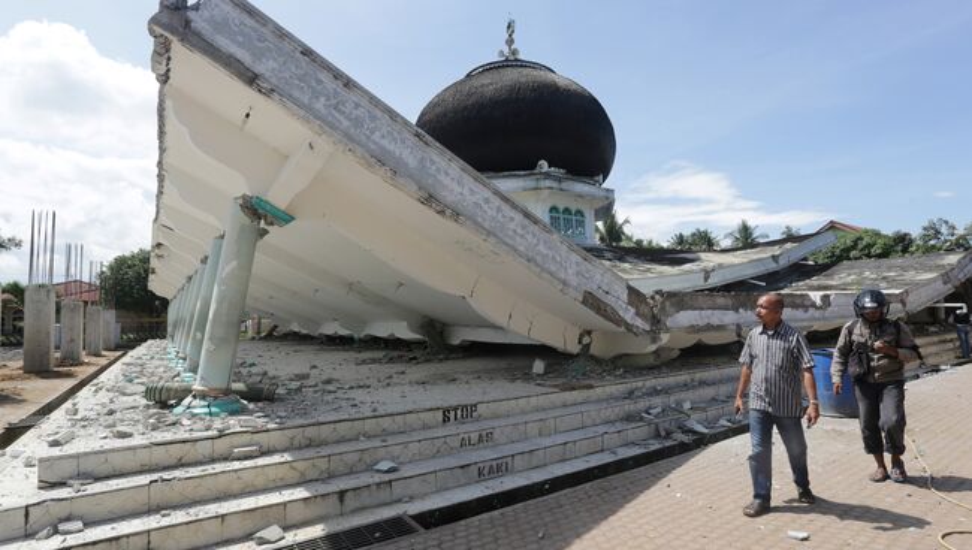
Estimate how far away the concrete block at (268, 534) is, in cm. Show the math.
Edge pixels: (254, 541), (283, 530)
Physical size ≈ 19.5 cm
Size in pixels = √((283 - 254)² + (541 - 530)²) = 31 px
Focal length ≈ 570 px
Depth = focal length · physical size / size in pixels = 570 · 19.5 / 31 = 358.5 cm
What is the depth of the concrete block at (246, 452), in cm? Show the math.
Edge pixels: (229, 456), (260, 451)
Physical size ≈ 22.9 cm
Size in pixels = √((260 - 229)² + (456 - 451)²) = 31 px
Depth = focal length · physical size / size in pixels = 570 · 22.9 / 31 = 421.1 cm
